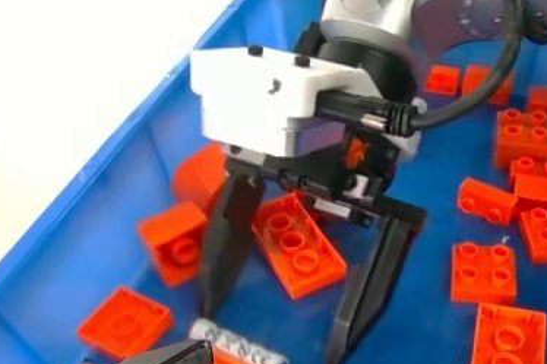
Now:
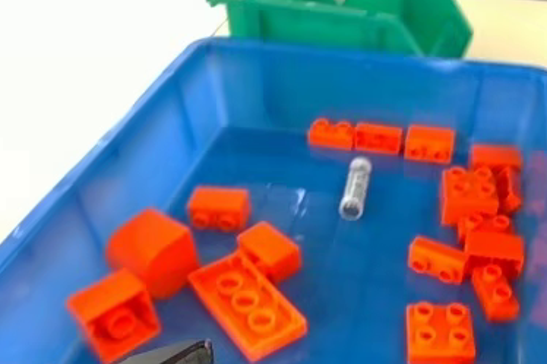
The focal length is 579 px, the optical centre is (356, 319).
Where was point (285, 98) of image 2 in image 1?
hidden
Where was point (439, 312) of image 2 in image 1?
[484, 252]
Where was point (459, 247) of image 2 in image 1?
[509, 190]
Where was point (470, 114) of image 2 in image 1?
[530, 55]
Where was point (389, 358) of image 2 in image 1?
[433, 293]
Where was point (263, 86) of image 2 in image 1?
hidden
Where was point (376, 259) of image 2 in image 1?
[426, 198]
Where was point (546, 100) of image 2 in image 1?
out of view
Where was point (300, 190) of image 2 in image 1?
hidden
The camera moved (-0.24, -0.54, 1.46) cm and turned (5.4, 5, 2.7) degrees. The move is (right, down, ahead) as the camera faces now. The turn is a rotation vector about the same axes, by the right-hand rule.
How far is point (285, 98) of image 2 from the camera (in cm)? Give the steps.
Same point in image 1: hidden, so can't triangulate
Estimated depth ≈ 36.5 cm
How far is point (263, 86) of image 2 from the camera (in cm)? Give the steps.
Same point in image 1: hidden, so can't triangulate
Estimated depth ≈ 36.2 cm
